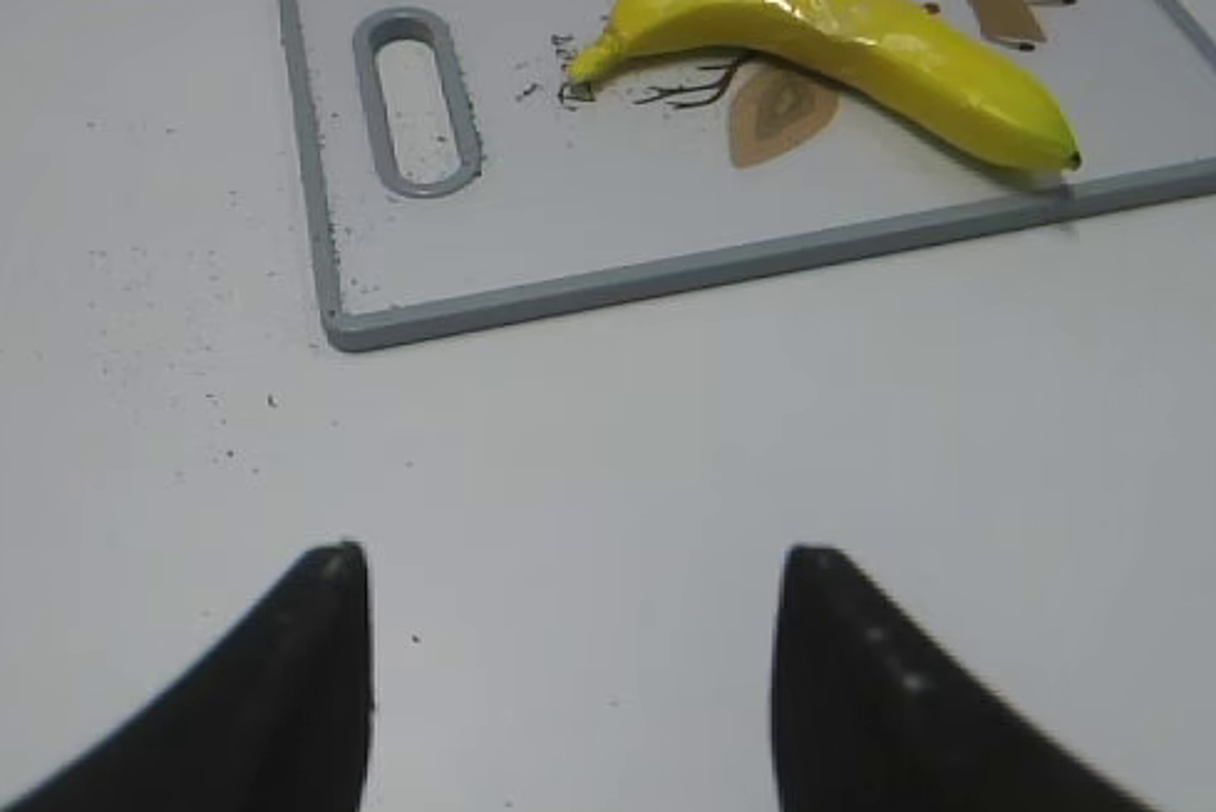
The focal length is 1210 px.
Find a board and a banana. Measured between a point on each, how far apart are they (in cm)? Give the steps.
Board: at (706, 170), depth ≈ 43.6 cm
Banana: at (817, 16), depth ≈ 44.4 cm
Offset in the image plane ≈ 7.0 cm
Depth offset = 44.4 - 43.6 = 0.8 cm
Total distance = sqrt(offset in the image plane^2 + depth offset^2) = sqrt(7.0^2 + 0.8^2) = 7.0 cm
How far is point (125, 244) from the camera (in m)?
0.431
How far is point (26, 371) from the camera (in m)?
0.397
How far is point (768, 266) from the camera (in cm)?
41.1
